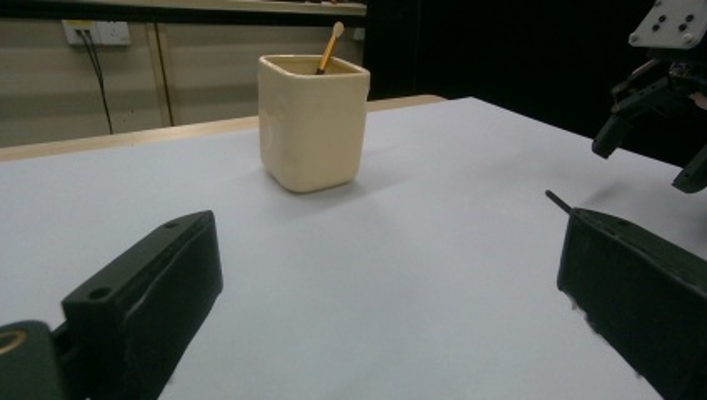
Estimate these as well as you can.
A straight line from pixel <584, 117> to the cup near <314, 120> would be 1.053 meters long.
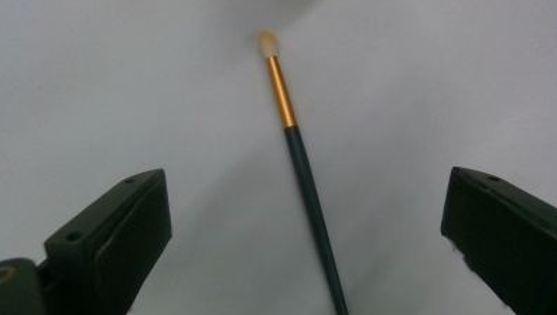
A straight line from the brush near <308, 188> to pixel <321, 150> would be 0.020 meters long.
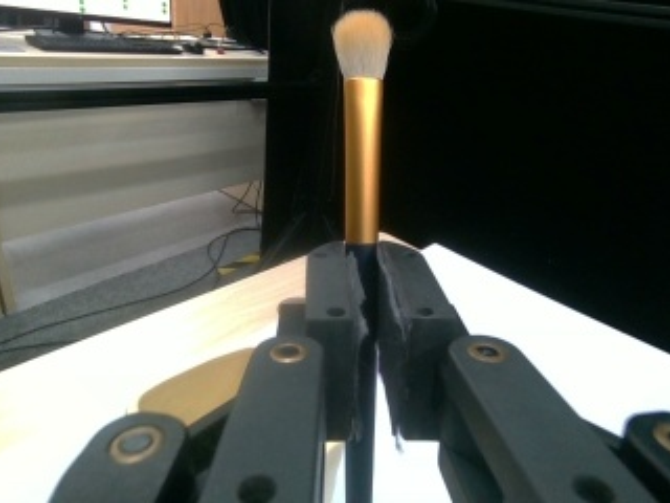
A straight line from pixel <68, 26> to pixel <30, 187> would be 0.554 meters long.
